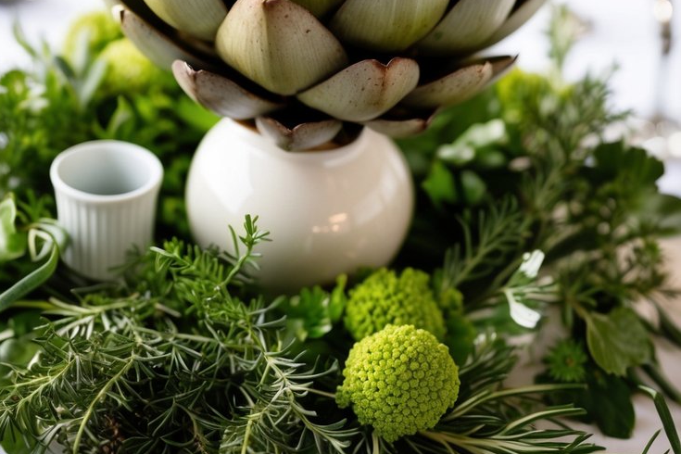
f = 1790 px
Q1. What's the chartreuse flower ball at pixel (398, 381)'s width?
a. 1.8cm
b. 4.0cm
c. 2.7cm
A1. b

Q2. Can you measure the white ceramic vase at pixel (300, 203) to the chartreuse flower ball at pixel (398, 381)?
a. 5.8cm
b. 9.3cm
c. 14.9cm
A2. b

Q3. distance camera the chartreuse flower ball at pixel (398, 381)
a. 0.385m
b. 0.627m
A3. b

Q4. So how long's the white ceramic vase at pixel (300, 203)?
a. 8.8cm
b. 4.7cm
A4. a

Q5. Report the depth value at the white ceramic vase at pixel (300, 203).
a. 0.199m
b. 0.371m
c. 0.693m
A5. c

